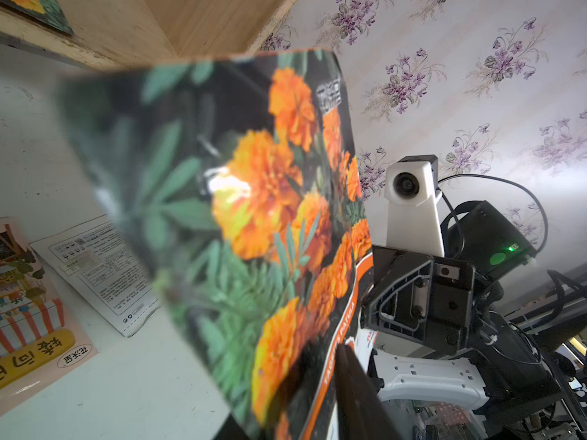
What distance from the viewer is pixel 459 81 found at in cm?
57.3

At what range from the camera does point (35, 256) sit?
0.980ft

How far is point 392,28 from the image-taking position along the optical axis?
59.4 centimetres

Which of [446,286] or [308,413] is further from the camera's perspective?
[446,286]

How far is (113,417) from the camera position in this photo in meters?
0.271

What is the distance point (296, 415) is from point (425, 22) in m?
0.774

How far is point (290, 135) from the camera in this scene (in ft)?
0.206

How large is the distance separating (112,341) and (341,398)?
13.05 inches

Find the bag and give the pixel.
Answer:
(248, 209)

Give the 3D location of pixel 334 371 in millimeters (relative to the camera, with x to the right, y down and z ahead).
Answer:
(16, 53, 92)

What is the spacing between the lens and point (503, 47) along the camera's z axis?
1.749 feet

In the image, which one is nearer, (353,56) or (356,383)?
(356,383)

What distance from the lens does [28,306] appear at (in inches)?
10.70

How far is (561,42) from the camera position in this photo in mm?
498

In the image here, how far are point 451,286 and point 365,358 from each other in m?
0.088

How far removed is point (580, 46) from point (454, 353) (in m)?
0.743

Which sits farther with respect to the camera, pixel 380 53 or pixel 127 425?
pixel 380 53

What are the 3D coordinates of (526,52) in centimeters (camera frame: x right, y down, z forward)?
(53.1, -35.9, 52.2)
